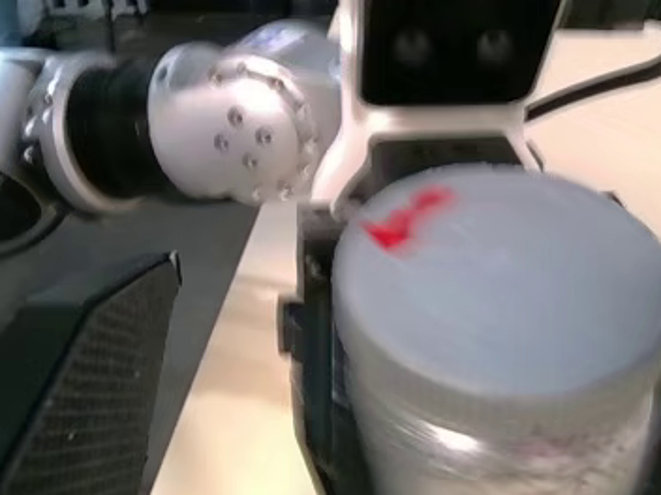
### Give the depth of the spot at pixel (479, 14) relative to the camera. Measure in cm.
approximately 14.2 centimetres

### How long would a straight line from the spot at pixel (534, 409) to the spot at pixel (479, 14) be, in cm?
approximately 8.5 centimetres

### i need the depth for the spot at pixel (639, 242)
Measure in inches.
approximately 4.0 inches

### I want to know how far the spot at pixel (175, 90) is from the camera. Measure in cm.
approximately 26.4 centimetres

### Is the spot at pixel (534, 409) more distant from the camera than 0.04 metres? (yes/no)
yes

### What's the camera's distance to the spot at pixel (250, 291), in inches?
approximately 14.9 inches

